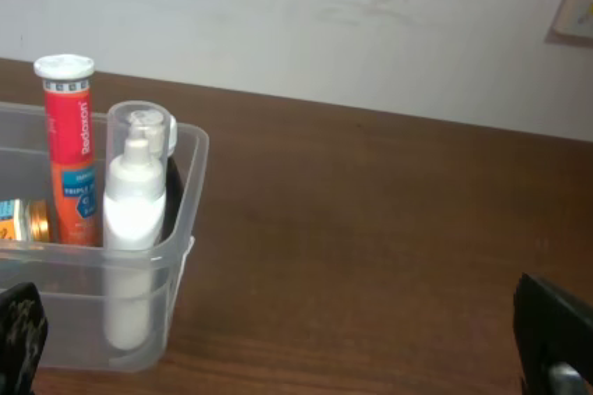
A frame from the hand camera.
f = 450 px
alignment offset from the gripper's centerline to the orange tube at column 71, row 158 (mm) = left by 122, down by 58
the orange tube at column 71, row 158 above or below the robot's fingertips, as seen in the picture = above
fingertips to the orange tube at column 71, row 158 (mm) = 230
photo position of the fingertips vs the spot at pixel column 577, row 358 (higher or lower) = higher
